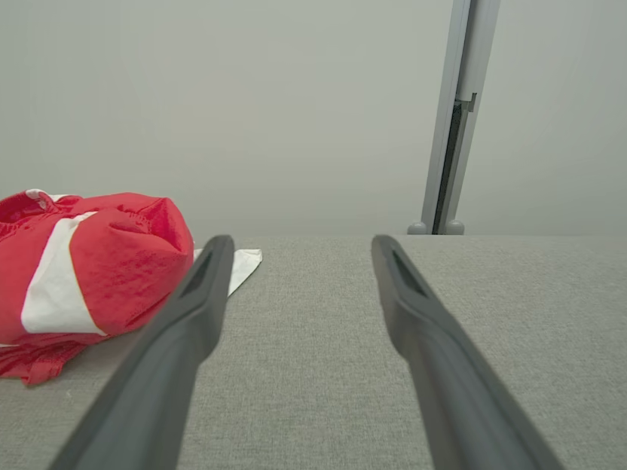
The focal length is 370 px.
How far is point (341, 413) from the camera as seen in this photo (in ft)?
0.767

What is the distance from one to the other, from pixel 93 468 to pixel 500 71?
30.22 inches

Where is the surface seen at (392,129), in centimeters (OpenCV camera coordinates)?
(14.6, -19.8, 67.8)

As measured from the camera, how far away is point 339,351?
0.912 ft

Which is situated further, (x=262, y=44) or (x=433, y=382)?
(x=262, y=44)

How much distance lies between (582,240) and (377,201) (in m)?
0.365

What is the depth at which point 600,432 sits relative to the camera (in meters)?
0.221

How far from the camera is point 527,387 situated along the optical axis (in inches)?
9.80

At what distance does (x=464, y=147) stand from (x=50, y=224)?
67.7 centimetres

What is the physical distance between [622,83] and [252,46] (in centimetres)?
68.0

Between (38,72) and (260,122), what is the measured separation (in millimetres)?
391

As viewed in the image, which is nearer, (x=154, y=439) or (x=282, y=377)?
(x=154, y=439)

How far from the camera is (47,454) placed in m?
0.212

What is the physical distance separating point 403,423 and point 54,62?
751 millimetres

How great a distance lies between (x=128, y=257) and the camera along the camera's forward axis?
9.72 inches

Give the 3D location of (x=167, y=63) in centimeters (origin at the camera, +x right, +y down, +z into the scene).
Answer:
(-25.2, -29.5, 61.4)

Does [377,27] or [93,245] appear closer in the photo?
[93,245]

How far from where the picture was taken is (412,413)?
23.3cm

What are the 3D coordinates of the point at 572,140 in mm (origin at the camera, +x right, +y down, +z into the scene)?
(505, -185, 697)

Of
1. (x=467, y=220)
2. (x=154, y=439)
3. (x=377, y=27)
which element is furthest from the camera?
(x=467, y=220)

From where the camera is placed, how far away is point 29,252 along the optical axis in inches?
9.81

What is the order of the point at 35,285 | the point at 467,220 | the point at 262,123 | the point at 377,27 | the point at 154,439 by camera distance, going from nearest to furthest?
the point at 154,439
the point at 35,285
the point at 377,27
the point at 262,123
the point at 467,220

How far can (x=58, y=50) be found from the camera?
0.596 m
